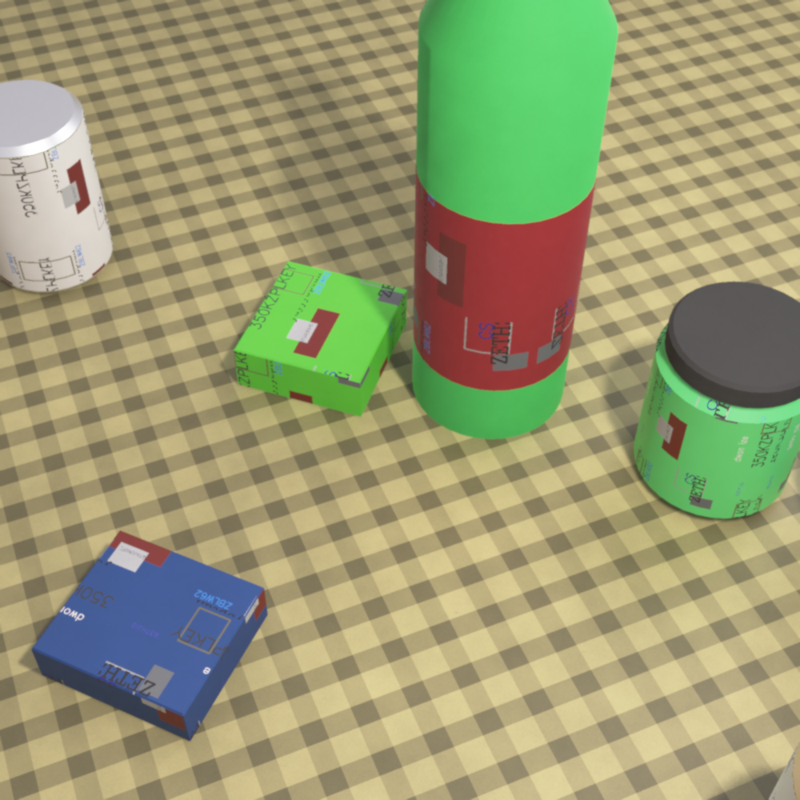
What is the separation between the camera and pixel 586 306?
2.484ft

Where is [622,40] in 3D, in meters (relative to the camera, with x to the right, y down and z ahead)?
(0.173, -0.281, 0.958)

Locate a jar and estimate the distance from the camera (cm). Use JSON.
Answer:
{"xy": [723, 401], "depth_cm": 58.4}

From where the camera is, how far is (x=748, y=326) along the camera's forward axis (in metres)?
0.601

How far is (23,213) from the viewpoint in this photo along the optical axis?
0.711 meters

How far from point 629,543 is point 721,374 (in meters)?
0.110

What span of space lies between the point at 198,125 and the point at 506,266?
1.235 ft

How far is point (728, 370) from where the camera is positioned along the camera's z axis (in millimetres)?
581

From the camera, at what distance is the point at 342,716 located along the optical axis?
0.572 meters

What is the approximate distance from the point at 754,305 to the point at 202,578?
0.994 ft

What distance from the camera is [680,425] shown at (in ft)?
1.993

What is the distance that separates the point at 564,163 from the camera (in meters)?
0.552

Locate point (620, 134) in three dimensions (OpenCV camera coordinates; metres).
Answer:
(0.157, -0.190, 0.877)

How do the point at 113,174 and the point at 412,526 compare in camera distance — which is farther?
the point at 113,174

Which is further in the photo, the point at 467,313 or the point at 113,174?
the point at 113,174

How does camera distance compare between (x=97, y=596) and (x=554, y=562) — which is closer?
(x=97, y=596)

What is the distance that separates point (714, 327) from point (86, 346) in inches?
14.39

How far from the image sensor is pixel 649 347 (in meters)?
0.734
